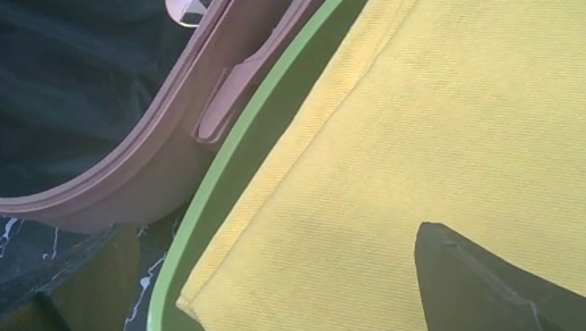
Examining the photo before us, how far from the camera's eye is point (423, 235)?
0.464 feet

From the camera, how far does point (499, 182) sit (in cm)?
23.1

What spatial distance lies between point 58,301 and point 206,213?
0.20m

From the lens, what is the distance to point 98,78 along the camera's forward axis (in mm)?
427

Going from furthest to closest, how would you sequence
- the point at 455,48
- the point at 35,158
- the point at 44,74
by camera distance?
the point at 44,74, the point at 35,158, the point at 455,48

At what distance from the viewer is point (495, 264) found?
0.11m

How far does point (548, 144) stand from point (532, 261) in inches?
1.86

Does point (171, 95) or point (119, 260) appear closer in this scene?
point (119, 260)

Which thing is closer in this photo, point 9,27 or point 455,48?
point 455,48

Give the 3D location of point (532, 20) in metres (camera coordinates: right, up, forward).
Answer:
(0.101, 0.061, 0.243)

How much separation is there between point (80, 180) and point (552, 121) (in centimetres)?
21.5

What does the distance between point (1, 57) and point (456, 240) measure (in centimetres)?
45.4

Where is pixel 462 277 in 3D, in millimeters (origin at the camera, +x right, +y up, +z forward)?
(32, -21, 110)

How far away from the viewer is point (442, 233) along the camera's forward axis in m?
0.13

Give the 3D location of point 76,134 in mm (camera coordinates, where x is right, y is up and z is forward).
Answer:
(-158, 23, 415)

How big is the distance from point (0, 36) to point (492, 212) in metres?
0.43

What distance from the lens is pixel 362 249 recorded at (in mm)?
229

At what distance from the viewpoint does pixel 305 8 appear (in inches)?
12.64

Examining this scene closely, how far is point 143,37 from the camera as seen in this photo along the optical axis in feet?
1.39

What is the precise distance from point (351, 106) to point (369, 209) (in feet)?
0.15

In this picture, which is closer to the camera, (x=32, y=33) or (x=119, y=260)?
(x=119, y=260)

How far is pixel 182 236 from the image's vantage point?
292 millimetres

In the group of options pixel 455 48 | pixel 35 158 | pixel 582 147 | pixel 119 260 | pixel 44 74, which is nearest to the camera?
pixel 119 260
